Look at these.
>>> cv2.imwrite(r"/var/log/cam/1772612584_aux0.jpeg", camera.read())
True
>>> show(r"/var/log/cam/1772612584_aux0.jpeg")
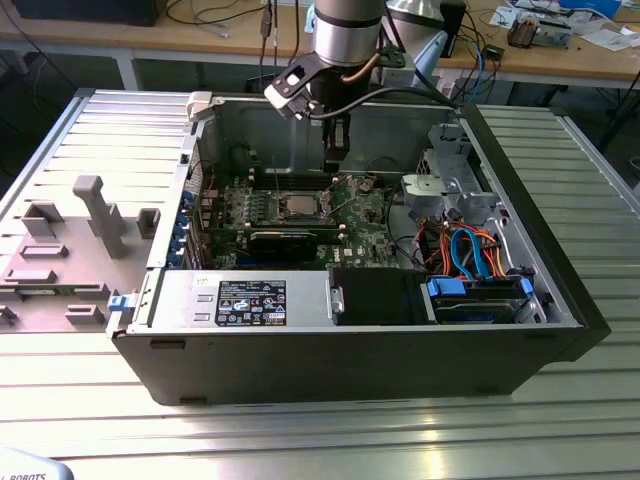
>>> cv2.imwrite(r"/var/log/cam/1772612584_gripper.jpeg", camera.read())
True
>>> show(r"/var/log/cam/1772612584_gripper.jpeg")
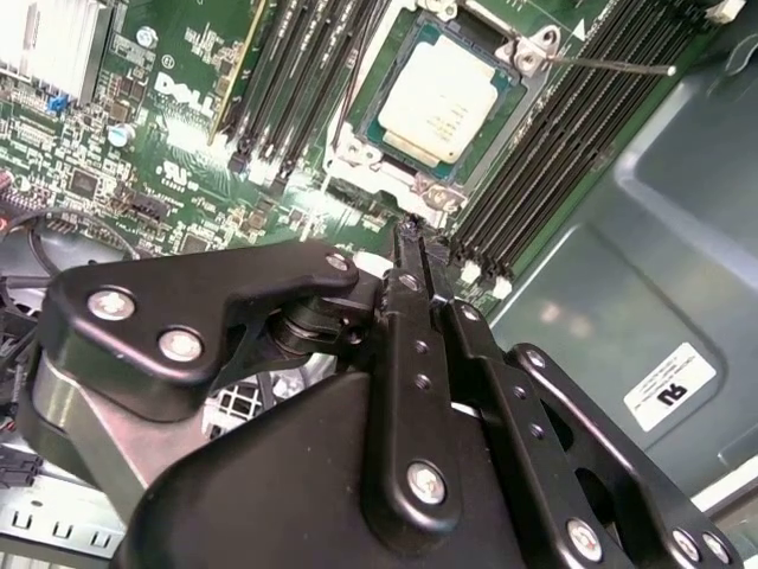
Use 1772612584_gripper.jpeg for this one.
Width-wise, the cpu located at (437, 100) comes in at 1.7 inches.
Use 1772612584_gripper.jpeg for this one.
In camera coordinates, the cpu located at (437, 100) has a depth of 8.0 inches.
